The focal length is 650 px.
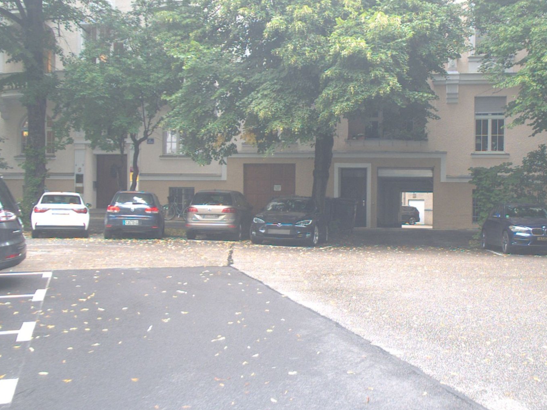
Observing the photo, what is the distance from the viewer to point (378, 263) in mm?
13961

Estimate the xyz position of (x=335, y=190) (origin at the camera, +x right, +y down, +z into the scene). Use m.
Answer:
(2.78, -0.64, 29.31)

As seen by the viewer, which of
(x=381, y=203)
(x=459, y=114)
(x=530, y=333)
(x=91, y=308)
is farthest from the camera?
(x=381, y=203)

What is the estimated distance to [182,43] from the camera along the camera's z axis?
20510mm

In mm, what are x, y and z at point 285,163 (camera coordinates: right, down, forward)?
(545, -1816, 29936)

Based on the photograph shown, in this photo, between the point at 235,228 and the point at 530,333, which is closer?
the point at 530,333

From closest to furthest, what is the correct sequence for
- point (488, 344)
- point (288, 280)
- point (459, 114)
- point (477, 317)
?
point (488, 344) → point (477, 317) → point (288, 280) → point (459, 114)

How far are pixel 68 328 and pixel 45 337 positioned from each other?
19.3 inches

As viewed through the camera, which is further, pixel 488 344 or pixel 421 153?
pixel 421 153

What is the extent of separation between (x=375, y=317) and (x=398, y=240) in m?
15.8

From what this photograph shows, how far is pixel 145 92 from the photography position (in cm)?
2164

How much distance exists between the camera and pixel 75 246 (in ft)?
57.8

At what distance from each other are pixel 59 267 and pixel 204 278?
3378 millimetres

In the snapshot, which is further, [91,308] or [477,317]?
[91,308]

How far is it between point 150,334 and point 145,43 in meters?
17.1

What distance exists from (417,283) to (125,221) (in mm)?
11721

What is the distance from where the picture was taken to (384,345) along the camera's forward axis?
21.3 ft

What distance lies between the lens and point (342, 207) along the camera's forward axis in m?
24.8

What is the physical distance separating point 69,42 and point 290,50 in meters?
18.0

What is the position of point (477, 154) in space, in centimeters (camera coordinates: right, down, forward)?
(888, -207, 2808)

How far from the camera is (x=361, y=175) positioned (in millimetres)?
31082

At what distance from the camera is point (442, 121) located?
1118 inches

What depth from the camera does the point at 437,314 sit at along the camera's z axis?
315 inches
